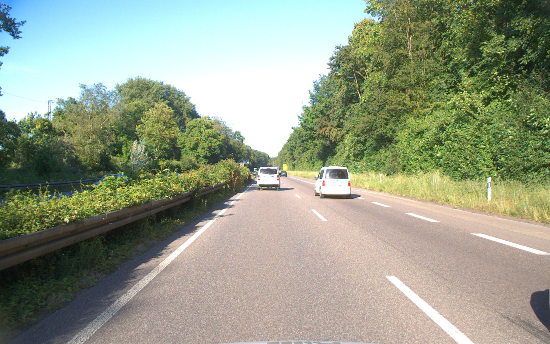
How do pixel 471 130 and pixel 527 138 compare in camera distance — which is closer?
pixel 527 138

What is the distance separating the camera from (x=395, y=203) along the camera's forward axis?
22611mm

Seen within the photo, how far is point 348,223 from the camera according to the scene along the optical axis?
539 inches

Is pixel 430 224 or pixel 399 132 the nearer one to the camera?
pixel 430 224

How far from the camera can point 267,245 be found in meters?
9.52

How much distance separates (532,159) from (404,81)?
25.0 metres

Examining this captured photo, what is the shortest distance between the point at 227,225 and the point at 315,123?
67.5 m

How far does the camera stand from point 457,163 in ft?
89.8

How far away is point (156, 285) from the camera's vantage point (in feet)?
20.1

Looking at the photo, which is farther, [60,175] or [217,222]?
[60,175]

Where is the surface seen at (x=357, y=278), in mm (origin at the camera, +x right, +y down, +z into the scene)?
(1131, 1507, 6694)

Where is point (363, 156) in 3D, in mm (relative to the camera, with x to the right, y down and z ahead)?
(10166, -1410, 55809)

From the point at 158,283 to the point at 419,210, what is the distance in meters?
14.5

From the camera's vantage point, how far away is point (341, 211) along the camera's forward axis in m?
17.7

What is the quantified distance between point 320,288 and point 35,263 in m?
3.78

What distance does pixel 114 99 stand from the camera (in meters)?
61.2

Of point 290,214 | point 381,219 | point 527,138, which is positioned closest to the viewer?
point 381,219

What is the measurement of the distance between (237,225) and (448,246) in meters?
5.75

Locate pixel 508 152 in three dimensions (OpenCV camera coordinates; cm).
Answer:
(1082, -74, 2190)

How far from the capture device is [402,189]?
29.7 meters

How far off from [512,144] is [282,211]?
11885 mm

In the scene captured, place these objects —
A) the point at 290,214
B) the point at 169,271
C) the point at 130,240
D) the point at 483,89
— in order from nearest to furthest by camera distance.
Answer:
the point at 169,271, the point at 130,240, the point at 290,214, the point at 483,89

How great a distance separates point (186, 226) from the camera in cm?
1270
